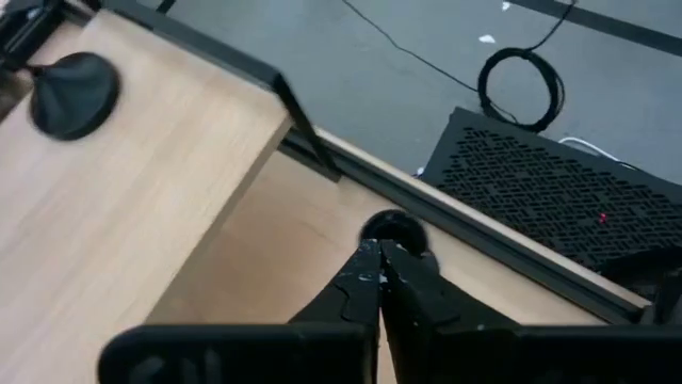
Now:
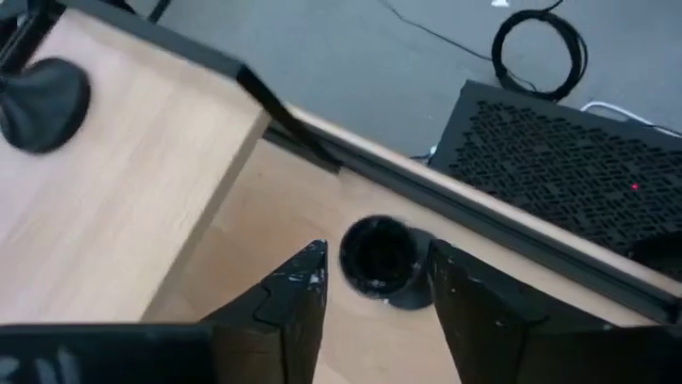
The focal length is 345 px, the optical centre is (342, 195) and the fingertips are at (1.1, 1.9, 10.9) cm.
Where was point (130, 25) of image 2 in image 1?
[172, 29]
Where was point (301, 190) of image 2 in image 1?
[303, 196]
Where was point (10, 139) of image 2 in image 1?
[39, 124]
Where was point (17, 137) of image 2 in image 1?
[47, 123]
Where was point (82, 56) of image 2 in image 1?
[115, 53]
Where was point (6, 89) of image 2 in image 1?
[46, 76]
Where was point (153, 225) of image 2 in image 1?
[175, 216]
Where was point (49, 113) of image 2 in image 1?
[80, 103]
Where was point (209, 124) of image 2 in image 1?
[234, 125]
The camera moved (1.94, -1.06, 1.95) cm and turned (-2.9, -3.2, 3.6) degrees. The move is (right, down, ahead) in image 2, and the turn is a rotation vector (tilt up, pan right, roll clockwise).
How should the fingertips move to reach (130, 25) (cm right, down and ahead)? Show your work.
In image 1: (172, 29)
Lens distortion: small
Corrected for the turn = (172, 29) rotated by (2.9, 3.2, -3.6) degrees = (181, 22)
Parallax in x = 181 - 130 = 51 px
Pixels from centre = 181 - 342 = -161 px
Depth = (focal length * move right - pixels from centre * move ahead) / parallax = (345 * 1.94 - (-161) * 1.95) / 51 = (669.3 - (-313.95)) / 51 = 983.25 / 51 = 19.3 cm
Right of the camera ~ -12.0 cm
Down from the camera ~ -9.7 cm
Offset = (right, down, depth) - fingertips = (-12.0, -9.7, 19.3) - (1.1, 1.9, 10.9) = (-13.1, -11.6, 8.4) cm
Between the fingers? no
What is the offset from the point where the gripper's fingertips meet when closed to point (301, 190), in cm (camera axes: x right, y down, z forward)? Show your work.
In image 1: (303, 196)
Lens distortion: small
Corrected for the turn = (303, 196) rotated by (2.9, 3.2, -3.6) degrees = (322, 180)
Parallax in x = 322 - 301 = 21 px
Pixels from centre = 322 - 342 = -20 px
Depth = (focal length * move right - pixels from centre * move ahead) / parallax = (345 * 1.94 - (-20) * 1.95) / 21 = (669.3 - (-39)) / 21 = 708.3 / 21 = 33.7 cm
Right of the camera = (x - centre x) * depth / focal length = (301 - 342) * 33.7 / 345 = -4.0 cm
Down from the camera = (y - centre y) * depth / focal length = (190 - 195) * 33.7 / 345 = -0.5 cm
Offset = (right, down, depth) - fingertips = (-4.0, -0.5, 33.7) - (1.1, 1.9, 10.9) = (-5.1, -2.4, 22.8) cm
Between the fingers? no
